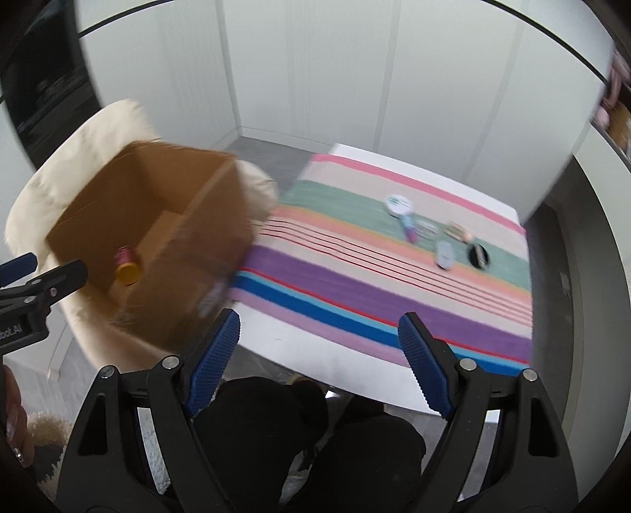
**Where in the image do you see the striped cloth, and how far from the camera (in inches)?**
(394, 276), 16 inches

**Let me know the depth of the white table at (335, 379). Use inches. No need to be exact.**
The camera is 12 inches from the white table at (335, 379).

